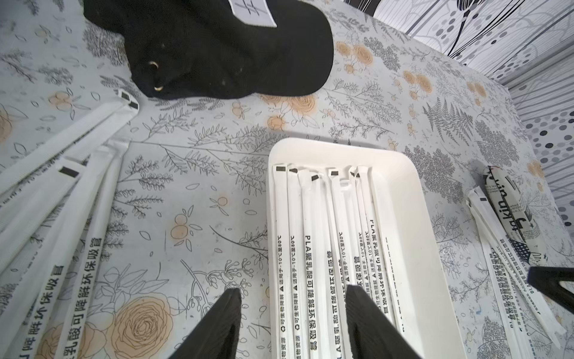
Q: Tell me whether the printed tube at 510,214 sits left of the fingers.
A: nope
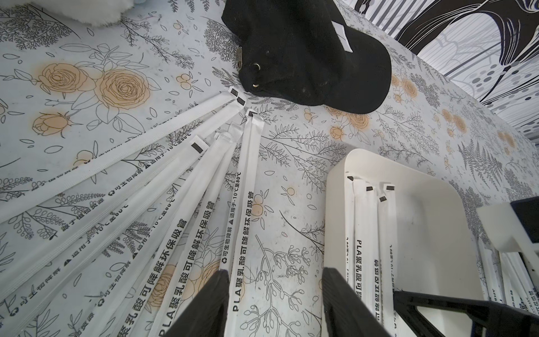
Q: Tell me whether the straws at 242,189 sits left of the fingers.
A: yep
